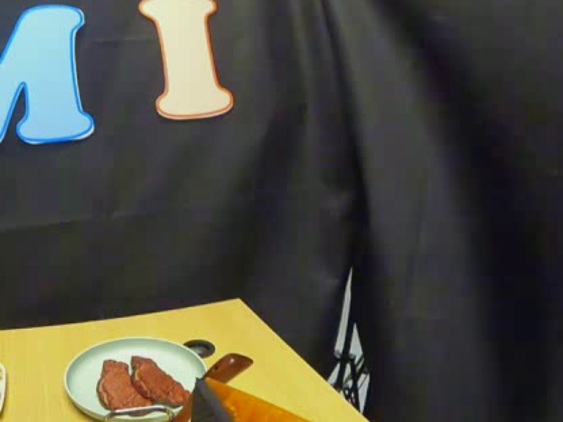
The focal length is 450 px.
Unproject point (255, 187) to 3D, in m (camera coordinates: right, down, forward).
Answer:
(-0.055, -0.055, 0.923)

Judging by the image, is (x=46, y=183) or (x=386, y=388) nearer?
(x=46, y=183)

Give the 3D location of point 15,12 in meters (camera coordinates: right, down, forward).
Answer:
(-0.440, -0.423, 0.608)

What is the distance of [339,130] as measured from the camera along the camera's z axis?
0.960m

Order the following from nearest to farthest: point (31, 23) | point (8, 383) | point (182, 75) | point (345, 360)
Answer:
1. point (8, 383)
2. point (31, 23)
3. point (182, 75)
4. point (345, 360)

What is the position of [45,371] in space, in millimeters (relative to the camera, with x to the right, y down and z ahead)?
(-322, 275, 531)

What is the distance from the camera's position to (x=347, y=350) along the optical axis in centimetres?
109.7

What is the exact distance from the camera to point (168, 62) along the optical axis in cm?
80.4

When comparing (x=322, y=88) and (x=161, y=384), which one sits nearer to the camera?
(x=161, y=384)

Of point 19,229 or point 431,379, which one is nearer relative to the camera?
point 19,229

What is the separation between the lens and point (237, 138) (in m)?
0.897

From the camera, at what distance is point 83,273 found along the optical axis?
761 mm

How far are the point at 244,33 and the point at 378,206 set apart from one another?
50.1 cm

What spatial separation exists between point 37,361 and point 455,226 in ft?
2.643

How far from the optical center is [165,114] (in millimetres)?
814

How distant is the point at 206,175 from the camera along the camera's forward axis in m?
0.869

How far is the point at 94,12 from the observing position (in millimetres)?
703

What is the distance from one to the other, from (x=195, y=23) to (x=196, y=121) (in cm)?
23.8

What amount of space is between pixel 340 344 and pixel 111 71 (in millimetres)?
920

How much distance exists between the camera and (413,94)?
87.5cm

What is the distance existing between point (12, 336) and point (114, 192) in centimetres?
35.6

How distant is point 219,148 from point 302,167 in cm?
19.0

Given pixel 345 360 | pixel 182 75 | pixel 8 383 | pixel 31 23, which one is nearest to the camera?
pixel 8 383
